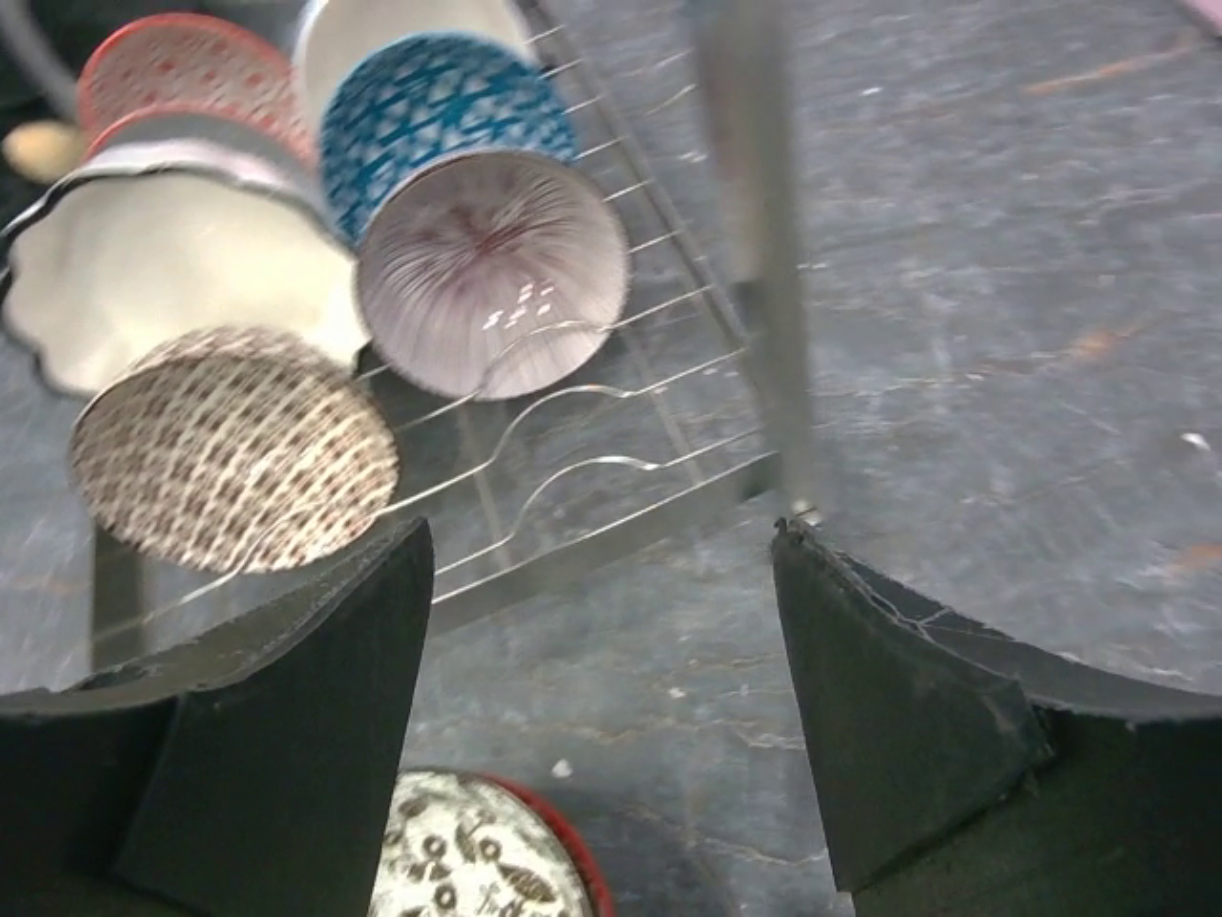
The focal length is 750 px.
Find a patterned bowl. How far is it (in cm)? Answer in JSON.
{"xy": [235, 453], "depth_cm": 30.7}
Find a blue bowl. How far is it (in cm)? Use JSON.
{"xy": [440, 94], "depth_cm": 32.1}
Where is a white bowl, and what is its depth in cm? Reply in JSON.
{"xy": [163, 239], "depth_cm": 31.4}
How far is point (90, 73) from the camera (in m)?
0.370
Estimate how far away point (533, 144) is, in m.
0.339
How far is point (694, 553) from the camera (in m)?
0.325
